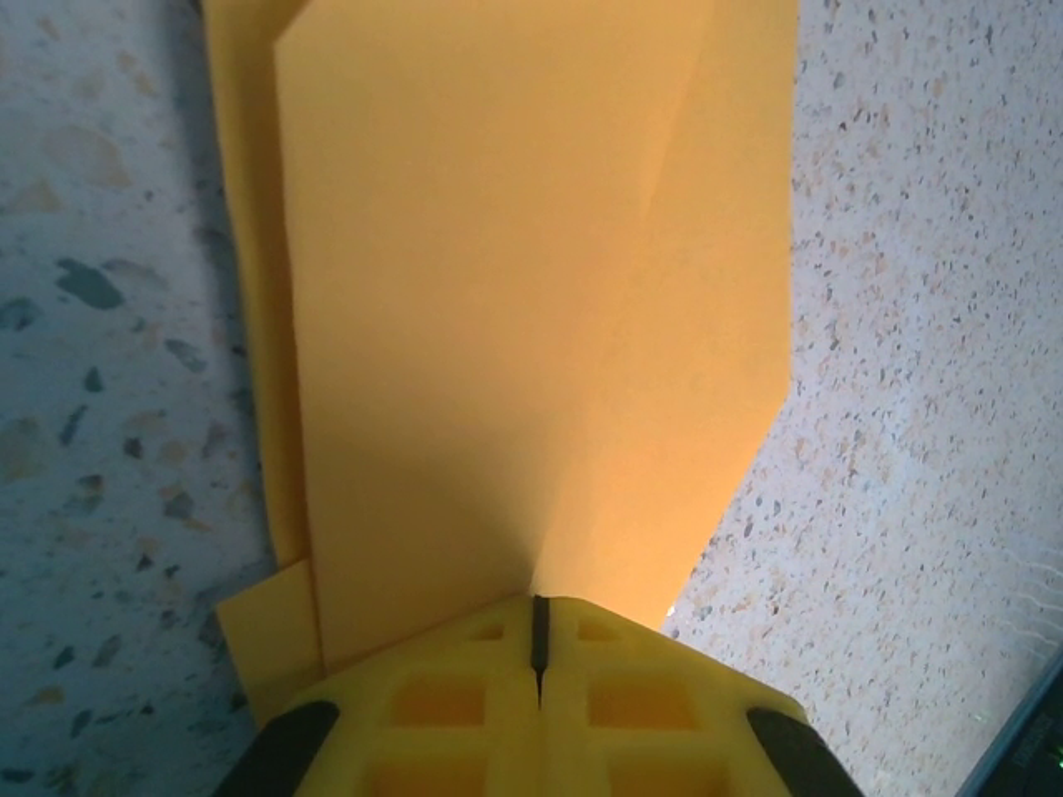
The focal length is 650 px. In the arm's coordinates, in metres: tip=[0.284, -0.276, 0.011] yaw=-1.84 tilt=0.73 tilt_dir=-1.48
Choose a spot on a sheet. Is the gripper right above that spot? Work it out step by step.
Sheet: at (515, 299)
Going straight down, the gripper lands at: (527, 626)
Gap right in the picture ≈ -0.005 m
Gap up in the picture ≈ 0.048 m
Picture right, in the arm's axes = (cos(yaw), sin(yaw)) = (cos(-1.84), sin(-1.84)) = (-0.266, -0.964)
Picture up, in the arm's axes = (-sin(yaw), cos(yaw)) = (0.964, -0.266)
Move = gap right × picture right + gap up × picture up = -0.005 × (-0.266, -0.964) + 0.048 × (0.964, -0.266) = (0.048, -0.008) m
Goal = tip + move = (0.284, -0.276) + (0.048, -0.008) = (0.332, -0.284) m
Length of the move = √(0.048² + (-0.008)²) = 0.049 m
Lined up (within 0.02 m)? 0.049 ≥ 0.02, so no
